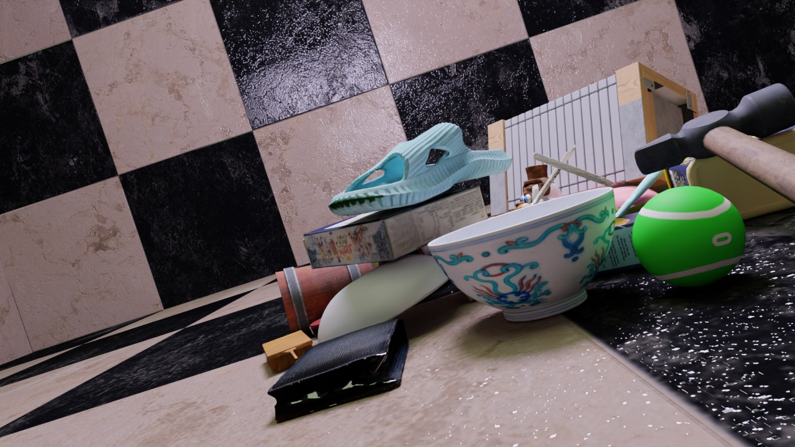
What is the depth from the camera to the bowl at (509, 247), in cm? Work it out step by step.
Opposite edges: (430, 254), (615, 202)
Actual span across the view ≈ 14.8 cm
Apparent span = √((615 - 430)² + (254 - 202)²) = 192 px
Focal length ≈ 570 px
Distance from the camera = focal length · actual span / apparent span = 570 · 14.8 / 192 = 43.9 cm
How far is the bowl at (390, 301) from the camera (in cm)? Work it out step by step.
Opposite edges: (317, 339), (441, 268)
Actual span across the view ≈ 13.8 cm
Apparent span = √((441 - 317)² + (339 - 268)²) = 143 px
Distance from the camera = focal length · actual span / apparent span = 570 · 13.8 / 143 = 55.0 cm
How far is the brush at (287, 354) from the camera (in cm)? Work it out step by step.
Opposite edges: (266, 359), (312, 342)
Actual span across the view ≈ 4.7 cm
Apparent span = √((312 - 266)² + (359 - 342)²) = 49 px
Distance from the camera = focal length · actual span / apparent span = 570 · 4.7 / 49 = 54.7 cm
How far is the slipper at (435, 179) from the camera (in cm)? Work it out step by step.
Opposite edges: (332, 212), (502, 150)
Actual span across the view ≈ 19.4 cm
Apparent span = √((502 - 332)² + (212 - 150)²) = 181 px
Distance from the camera = focal length · actual span / apparent span = 570 · 19.4 / 181 = 61.1 cm
